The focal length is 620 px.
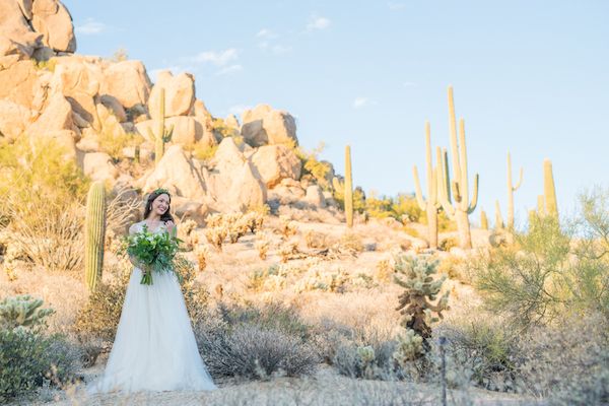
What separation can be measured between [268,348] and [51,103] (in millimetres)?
28424

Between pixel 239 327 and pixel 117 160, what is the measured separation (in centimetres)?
2420

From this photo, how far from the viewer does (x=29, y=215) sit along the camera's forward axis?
1697 cm

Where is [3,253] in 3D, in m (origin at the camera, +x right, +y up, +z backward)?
(-8.39, -1.40, -17.22)

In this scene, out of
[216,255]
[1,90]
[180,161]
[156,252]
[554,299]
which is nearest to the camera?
[156,252]

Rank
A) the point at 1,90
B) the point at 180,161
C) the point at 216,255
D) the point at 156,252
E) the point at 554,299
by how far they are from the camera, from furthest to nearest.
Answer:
the point at 1,90 > the point at 180,161 > the point at 216,255 > the point at 554,299 > the point at 156,252

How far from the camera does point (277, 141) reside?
39.5 m

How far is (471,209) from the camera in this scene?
869 inches

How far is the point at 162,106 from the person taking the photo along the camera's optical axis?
31.5 meters

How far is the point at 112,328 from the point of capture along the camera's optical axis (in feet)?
29.5

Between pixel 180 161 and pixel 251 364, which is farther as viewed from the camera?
pixel 180 161

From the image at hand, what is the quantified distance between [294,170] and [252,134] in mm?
5871

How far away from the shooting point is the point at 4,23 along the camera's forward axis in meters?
37.3

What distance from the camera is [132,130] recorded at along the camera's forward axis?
114ft

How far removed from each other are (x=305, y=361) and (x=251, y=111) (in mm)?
36595

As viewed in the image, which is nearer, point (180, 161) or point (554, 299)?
point (554, 299)

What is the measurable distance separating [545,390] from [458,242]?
1989cm

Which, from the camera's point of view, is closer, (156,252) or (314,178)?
(156,252)

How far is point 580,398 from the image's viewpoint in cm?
328

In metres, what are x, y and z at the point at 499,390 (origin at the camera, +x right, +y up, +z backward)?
(1.94, -1.85, -6.12)

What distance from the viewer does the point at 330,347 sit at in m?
7.69

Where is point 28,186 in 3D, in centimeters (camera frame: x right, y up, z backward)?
(-782, 48, -1753)

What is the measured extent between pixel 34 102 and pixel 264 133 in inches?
542
